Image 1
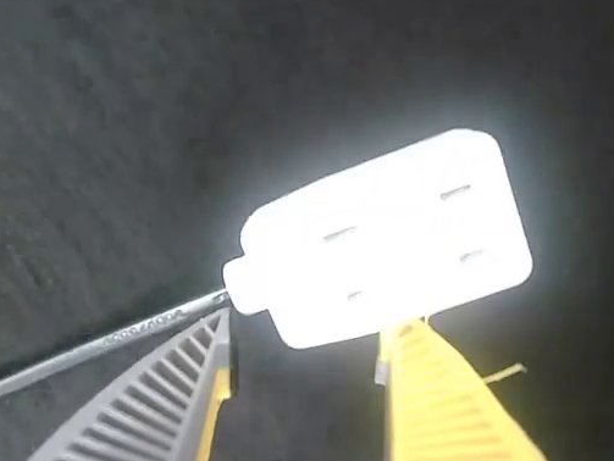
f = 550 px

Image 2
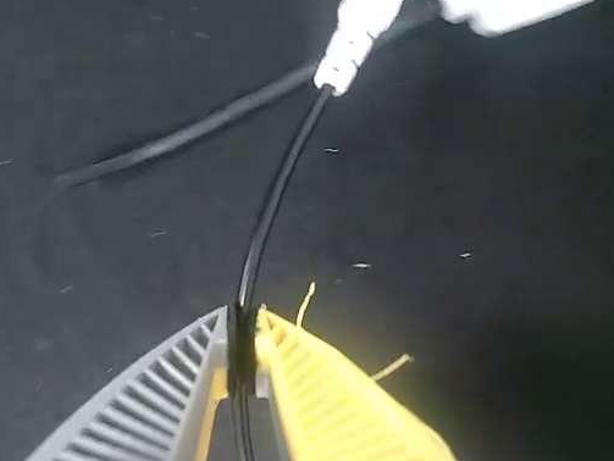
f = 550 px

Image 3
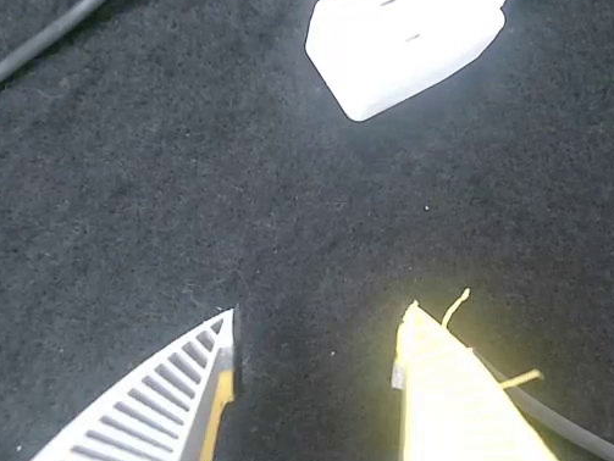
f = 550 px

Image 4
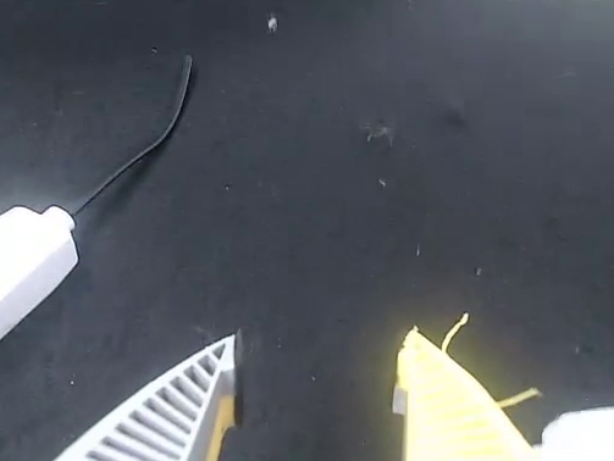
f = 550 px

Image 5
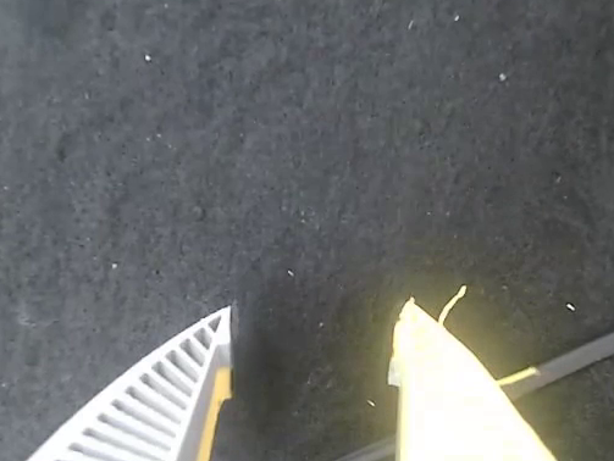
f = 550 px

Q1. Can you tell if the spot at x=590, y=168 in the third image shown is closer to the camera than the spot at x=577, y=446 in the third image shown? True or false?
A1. false

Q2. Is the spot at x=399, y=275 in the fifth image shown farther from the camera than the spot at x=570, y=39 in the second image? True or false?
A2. false

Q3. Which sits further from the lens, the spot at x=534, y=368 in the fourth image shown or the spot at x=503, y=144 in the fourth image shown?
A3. spot at x=503, y=144 in the fourth image shown

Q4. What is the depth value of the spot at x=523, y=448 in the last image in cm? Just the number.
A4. 8.1

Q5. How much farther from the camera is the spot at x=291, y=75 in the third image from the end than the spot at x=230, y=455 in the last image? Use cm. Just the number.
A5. 3.6

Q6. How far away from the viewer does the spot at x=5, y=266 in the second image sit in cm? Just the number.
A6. 20.3

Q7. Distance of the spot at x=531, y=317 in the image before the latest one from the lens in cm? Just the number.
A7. 22.1

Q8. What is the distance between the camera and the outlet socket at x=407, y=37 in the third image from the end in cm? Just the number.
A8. 15.1

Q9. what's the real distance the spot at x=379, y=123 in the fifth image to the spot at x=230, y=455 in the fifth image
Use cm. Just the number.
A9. 8.7

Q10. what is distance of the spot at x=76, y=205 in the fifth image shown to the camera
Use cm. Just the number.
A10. 13.3

